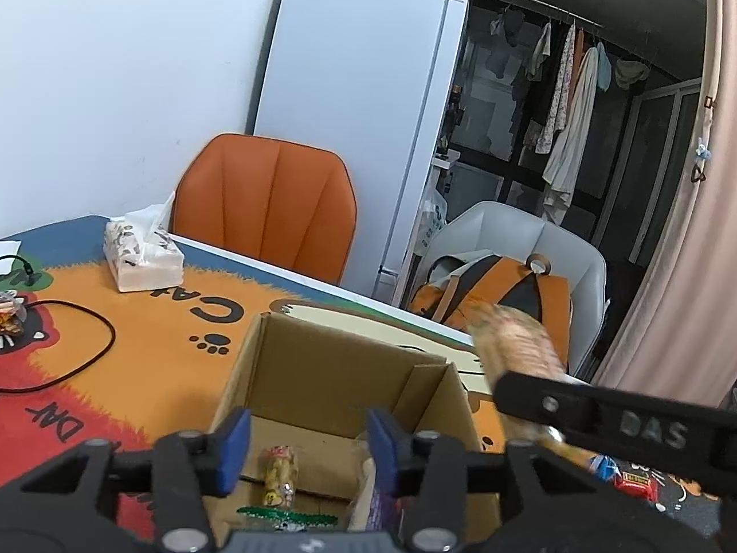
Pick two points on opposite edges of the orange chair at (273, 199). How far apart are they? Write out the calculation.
Real size ≈ 46.4 cm
Edge pixels: (185, 171), (356, 226)
Size in the image = √((356 - 185)² + (226 - 171)²) = 180 px
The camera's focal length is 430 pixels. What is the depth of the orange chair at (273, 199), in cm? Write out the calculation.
Distance = focal length · real size / size in the image = 430 · 46.4 / 180 = 110.8 cm
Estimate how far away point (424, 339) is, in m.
0.569
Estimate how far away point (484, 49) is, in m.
2.733
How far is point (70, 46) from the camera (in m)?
0.553
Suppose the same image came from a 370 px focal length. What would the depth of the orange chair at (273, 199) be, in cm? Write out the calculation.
Distance = focal length · real size / size in the image = 370 · 46.4 / 180 = 95.4 cm
